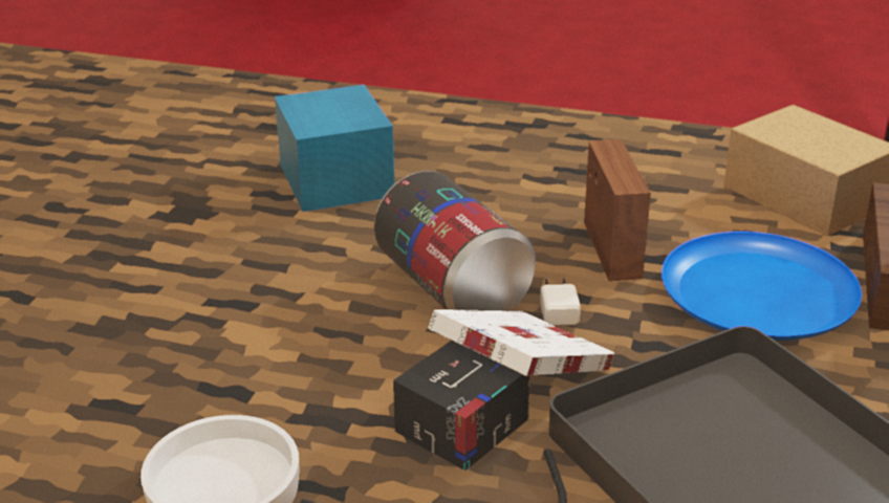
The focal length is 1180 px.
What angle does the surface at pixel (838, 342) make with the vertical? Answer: Approximately 90 degrees
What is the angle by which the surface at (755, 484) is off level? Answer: Approximately 0 degrees
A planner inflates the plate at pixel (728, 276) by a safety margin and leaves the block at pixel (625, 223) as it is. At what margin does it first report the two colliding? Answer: Approximately 1.4 cm
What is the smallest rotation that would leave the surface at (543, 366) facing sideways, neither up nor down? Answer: Approximately 0 degrees
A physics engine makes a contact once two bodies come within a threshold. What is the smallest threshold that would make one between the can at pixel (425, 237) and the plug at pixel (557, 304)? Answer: Approximately 1.0 cm
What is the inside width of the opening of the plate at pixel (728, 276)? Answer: Approximately 13.7 cm
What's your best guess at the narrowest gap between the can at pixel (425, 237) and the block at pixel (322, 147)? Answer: Approximately 9.3 cm
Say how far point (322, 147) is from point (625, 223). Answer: Approximately 25.5 cm
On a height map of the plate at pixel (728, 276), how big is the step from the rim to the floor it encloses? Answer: Approximately 1.1 cm
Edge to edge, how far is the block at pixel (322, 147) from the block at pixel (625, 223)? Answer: Approximately 16.0 cm
